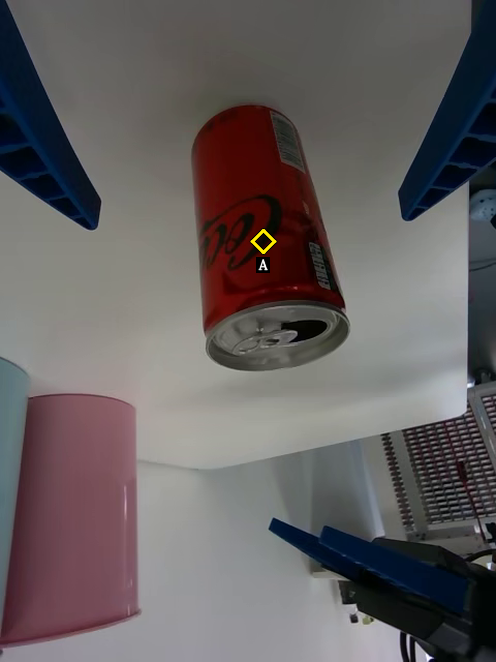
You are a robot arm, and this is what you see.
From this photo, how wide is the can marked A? 4.7 centimetres
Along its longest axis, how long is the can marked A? 11.0 centimetres
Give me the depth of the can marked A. 13.4 centimetres
